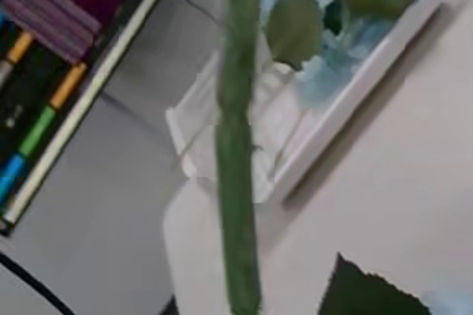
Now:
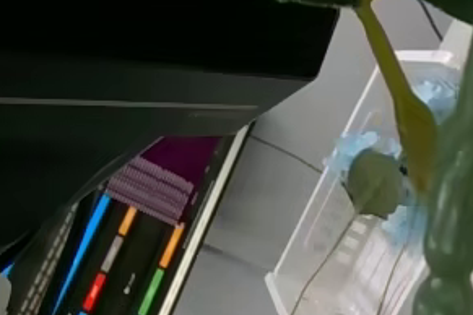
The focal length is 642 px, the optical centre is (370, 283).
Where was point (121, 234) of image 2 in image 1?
[10, 60]
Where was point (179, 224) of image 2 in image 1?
[79, 65]
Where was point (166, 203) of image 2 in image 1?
[67, 38]
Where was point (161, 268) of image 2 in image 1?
[52, 107]
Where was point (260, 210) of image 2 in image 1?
[170, 70]
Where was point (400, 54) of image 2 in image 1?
out of view
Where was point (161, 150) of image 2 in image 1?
out of view
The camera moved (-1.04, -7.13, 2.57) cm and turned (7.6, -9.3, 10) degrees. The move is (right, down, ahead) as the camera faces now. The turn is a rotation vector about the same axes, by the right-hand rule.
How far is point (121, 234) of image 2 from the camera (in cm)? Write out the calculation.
Match in image 1: (10, 60)
Lens distortion: too large to triangulate
Depth by eye ≈ 197.0 cm
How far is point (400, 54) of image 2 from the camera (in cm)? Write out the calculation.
Match in image 1: out of view, so can't triangulate
Depth by eye ≈ 79.4 cm
